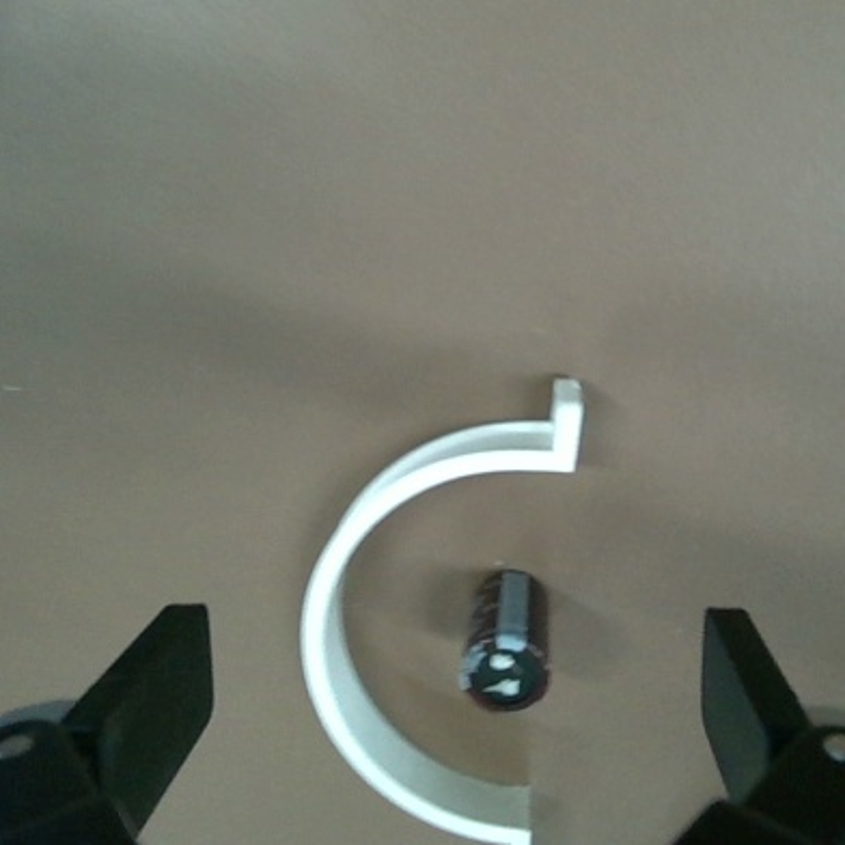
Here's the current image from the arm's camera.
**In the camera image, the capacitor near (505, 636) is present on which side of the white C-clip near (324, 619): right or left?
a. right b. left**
a.

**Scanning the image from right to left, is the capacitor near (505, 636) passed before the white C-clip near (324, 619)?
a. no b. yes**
b.

